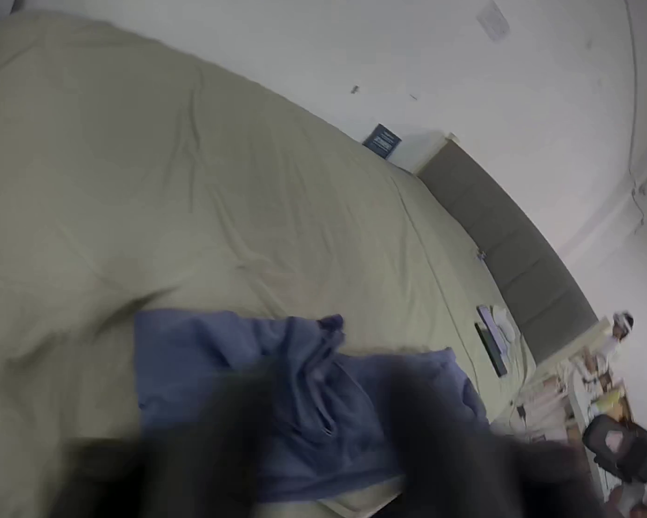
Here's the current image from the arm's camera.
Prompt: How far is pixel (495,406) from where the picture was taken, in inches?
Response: Around 17.3 in.

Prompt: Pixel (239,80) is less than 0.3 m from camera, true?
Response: nope

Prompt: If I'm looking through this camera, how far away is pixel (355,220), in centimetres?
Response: Pixel (355,220) sits about 49.9 cm away.

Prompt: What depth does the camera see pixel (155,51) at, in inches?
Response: It's roughly 16.2 in from the lens.

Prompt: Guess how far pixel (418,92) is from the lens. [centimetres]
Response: I'd say 101.5 cm.

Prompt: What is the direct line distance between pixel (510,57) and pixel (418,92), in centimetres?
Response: Close to 59.8 cm.

